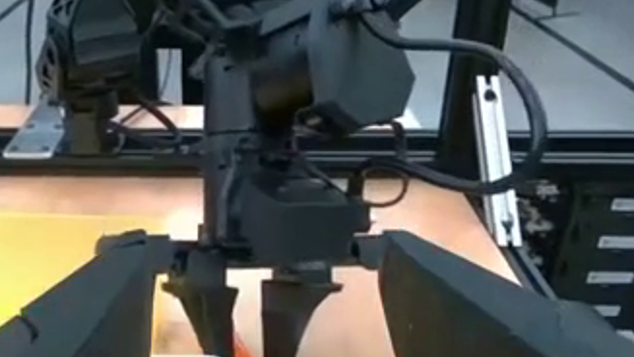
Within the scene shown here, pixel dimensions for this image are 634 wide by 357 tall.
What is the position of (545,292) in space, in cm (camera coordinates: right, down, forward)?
(16.0, 8.1, 49.2)

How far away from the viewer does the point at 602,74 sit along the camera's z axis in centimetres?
327.3

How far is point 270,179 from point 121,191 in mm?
275

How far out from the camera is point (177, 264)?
0.34 meters

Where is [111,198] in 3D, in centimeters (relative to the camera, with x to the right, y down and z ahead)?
(-18.8, 1.9, 55.5)

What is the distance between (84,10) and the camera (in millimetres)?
508

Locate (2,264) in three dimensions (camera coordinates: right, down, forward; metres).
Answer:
(-0.223, 0.062, 0.419)

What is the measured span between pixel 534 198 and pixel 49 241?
46.7 centimetres

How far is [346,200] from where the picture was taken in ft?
1.07

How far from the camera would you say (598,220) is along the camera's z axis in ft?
2.17

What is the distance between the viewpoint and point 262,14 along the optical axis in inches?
13.54

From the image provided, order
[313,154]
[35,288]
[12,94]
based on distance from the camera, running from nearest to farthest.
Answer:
[35,288] → [313,154] → [12,94]

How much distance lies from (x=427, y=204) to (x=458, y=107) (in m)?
0.09

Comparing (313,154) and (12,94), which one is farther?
(12,94)

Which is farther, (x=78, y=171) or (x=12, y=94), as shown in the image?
(x=12, y=94)

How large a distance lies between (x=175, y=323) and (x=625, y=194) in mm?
453

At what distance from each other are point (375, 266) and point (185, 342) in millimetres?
147

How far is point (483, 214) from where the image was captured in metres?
0.59

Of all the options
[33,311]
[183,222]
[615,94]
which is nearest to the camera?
[33,311]

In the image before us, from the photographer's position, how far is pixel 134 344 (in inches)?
3.42

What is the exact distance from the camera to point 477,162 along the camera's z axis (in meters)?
0.61

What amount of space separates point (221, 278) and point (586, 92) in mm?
3012

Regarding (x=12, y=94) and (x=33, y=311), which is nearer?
(x=33, y=311)
